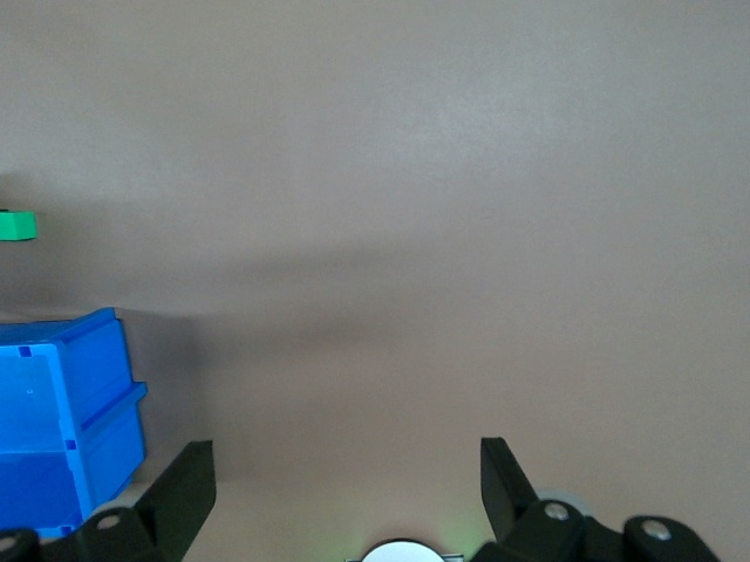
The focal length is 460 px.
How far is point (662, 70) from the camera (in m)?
0.532
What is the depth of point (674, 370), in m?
0.618
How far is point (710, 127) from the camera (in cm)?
54.4
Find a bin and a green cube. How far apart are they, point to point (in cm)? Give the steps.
Bin: pixel (65, 423), depth ≈ 51.3 cm
Green cube: pixel (18, 224), depth ≈ 57.5 cm
Gap across the image ≈ 25.7 cm
Depth gap = 57.5 − 51.3 = 6.2 cm
Straight-line distance = √(gap across the image² + depth gap²) = √(25.7² + 6.2²) = 26.4 cm
